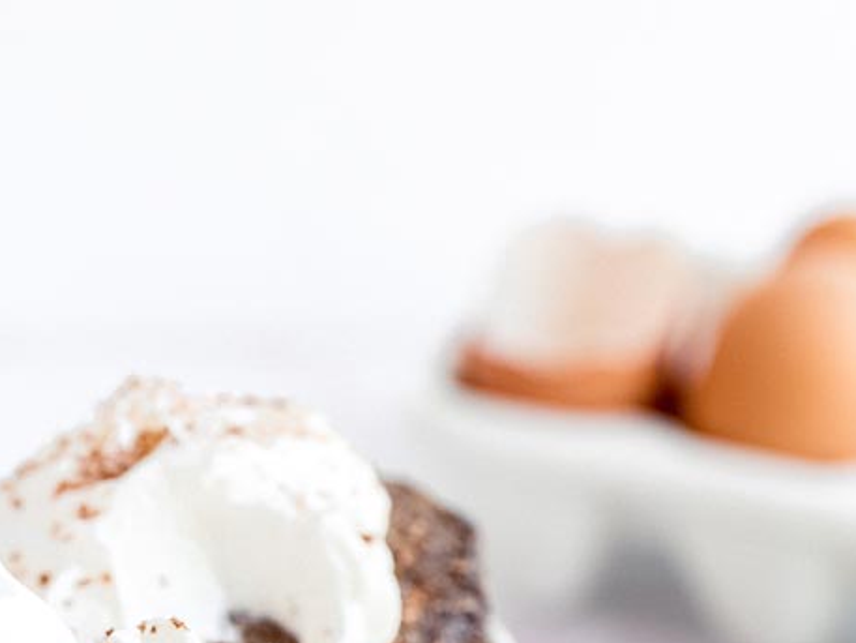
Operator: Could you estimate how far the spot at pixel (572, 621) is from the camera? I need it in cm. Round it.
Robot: 63 cm
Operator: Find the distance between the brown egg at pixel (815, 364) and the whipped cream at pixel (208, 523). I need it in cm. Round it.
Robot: 28 cm
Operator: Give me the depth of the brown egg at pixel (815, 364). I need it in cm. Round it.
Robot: 59 cm
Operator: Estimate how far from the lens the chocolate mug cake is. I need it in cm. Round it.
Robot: 35 cm
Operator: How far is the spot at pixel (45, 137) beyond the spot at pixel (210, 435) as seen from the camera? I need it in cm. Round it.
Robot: 47 cm
